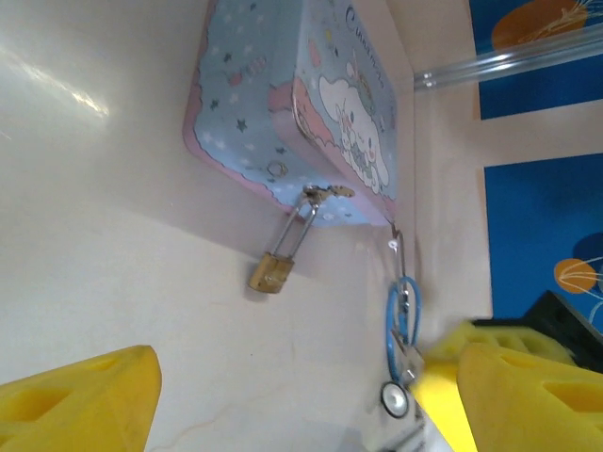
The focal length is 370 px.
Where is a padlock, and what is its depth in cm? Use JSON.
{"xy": [273, 270], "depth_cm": 24.9}
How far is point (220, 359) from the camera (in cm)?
22.4
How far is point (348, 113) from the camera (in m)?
0.234
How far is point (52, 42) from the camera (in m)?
0.150
